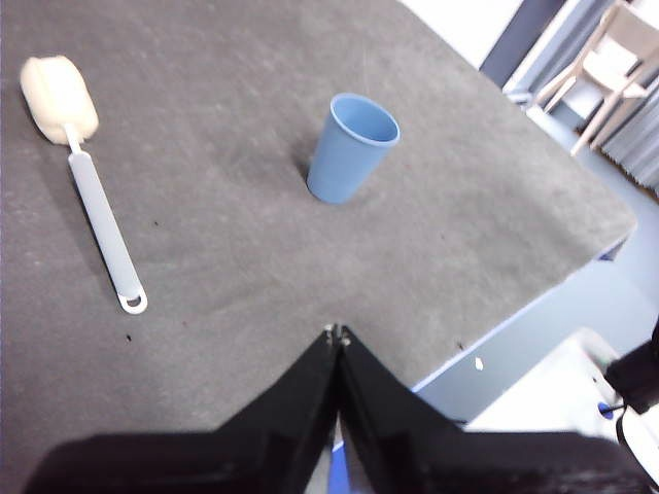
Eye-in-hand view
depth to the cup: 502 millimetres.
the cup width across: 69 millimetres.
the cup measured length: 124 millimetres.
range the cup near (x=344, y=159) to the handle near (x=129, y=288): 251 millimetres.
